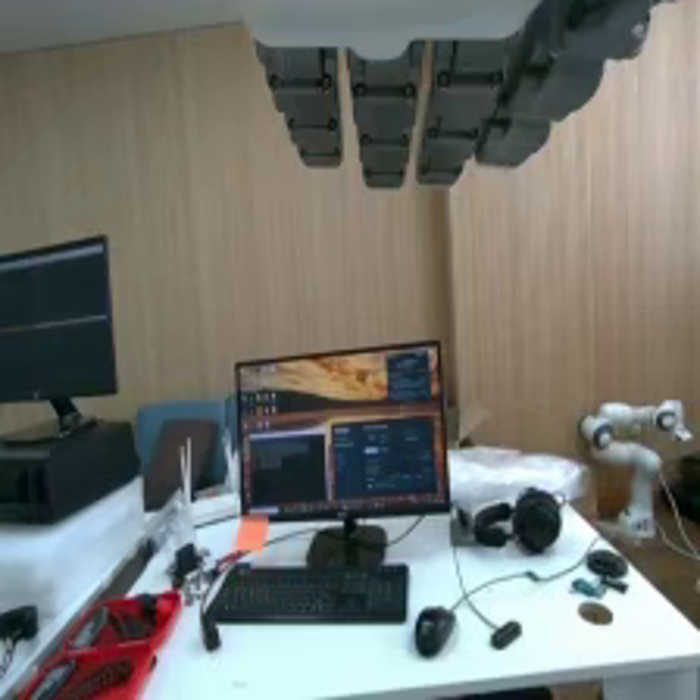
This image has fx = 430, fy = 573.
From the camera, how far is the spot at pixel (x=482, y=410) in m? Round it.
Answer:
Approx. 2.2 meters.
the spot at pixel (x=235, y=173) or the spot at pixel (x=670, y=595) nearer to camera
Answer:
The spot at pixel (x=670, y=595).
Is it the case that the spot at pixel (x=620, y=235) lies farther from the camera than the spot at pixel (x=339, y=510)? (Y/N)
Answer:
Y.
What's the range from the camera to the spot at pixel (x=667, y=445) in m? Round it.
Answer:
Approx. 2.6 meters.
